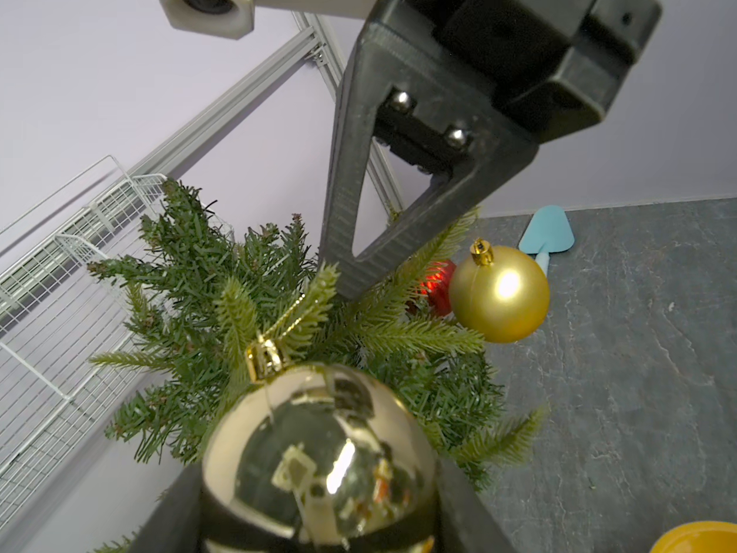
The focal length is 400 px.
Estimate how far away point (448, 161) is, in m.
0.134
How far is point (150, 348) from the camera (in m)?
0.238
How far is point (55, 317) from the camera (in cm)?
46.5
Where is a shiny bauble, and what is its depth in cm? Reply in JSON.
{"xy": [318, 512], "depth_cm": 6.6}
